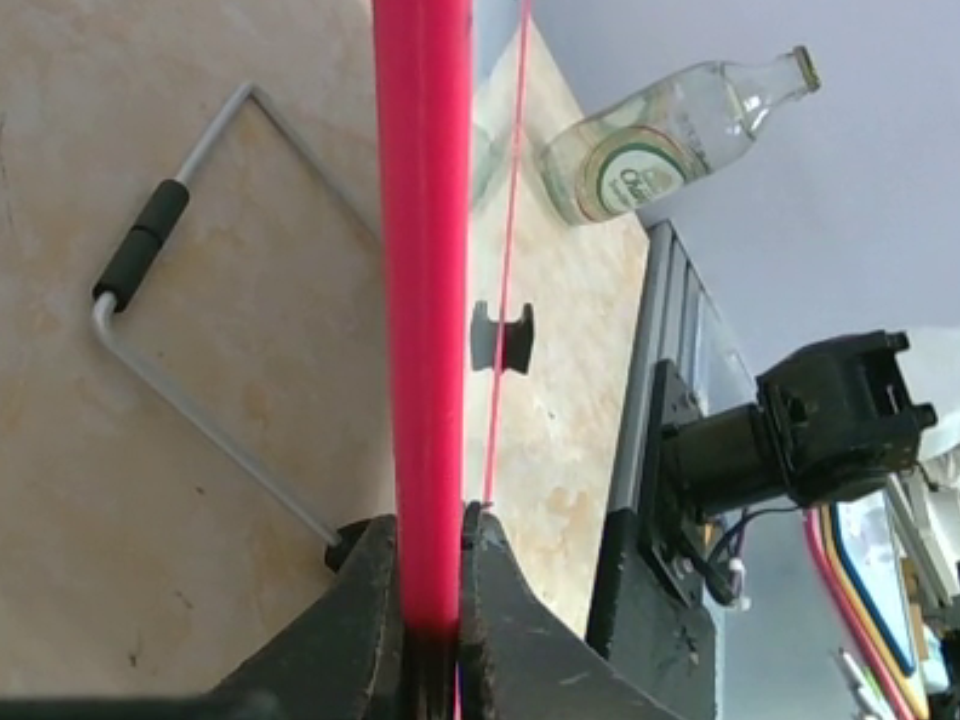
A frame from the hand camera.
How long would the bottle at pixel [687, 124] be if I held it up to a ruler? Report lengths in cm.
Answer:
about 16.9 centimeters
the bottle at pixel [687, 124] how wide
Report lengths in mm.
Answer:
about 64 millimeters
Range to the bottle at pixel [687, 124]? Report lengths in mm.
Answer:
about 560 millimeters
